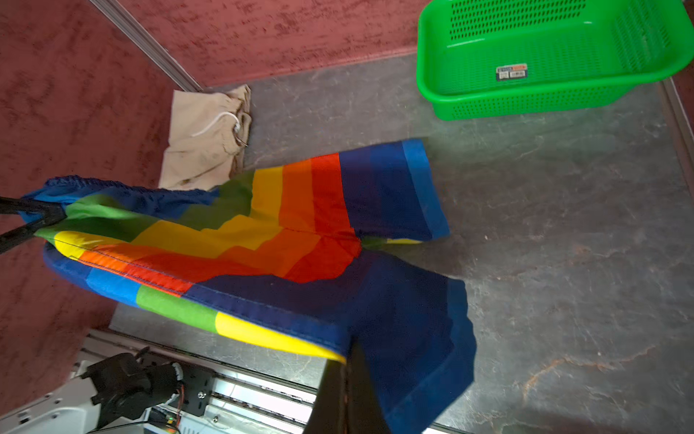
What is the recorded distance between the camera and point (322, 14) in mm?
575

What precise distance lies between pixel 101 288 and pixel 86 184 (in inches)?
8.23

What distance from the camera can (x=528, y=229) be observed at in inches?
16.45

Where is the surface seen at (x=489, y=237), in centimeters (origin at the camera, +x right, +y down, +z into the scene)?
(24.6, 3.2, 43.0)

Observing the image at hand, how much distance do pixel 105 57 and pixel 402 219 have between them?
0.845m

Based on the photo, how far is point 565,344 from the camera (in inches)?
14.17

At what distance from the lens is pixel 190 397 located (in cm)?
47.2

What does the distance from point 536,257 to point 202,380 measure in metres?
0.635

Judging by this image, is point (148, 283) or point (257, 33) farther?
point (257, 33)

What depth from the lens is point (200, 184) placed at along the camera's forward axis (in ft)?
2.067

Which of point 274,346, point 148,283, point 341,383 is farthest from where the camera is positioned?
point 148,283

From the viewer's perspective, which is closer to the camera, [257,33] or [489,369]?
[489,369]

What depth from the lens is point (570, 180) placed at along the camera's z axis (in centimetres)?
42.3

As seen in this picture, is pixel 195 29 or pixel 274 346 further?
pixel 195 29

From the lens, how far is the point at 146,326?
0.570 m

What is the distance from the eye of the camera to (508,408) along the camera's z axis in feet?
1.164

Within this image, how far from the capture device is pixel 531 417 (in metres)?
0.346

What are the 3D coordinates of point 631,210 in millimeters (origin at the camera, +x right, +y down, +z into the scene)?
(439, -10, 388)

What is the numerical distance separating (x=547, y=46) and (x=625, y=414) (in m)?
0.590

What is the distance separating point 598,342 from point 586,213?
0.178 meters

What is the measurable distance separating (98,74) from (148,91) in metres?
0.123

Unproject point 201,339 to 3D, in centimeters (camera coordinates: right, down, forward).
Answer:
(-31.0, 24.3, 52.1)

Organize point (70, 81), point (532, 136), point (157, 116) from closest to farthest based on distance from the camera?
point (532, 136)
point (70, 81)
point (157, 116)
